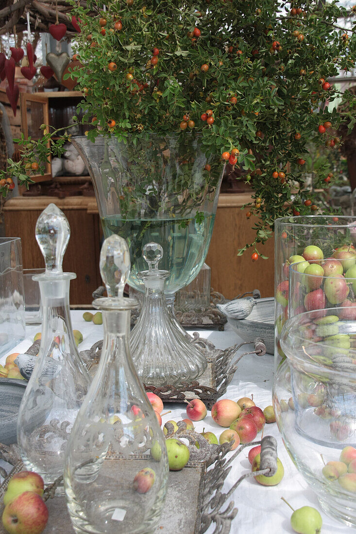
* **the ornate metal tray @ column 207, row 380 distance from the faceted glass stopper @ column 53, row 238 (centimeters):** 41
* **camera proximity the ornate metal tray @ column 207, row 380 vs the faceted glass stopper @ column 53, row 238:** faceted glass stopper
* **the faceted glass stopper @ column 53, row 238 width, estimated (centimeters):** 4
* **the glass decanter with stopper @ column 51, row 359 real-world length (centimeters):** 30
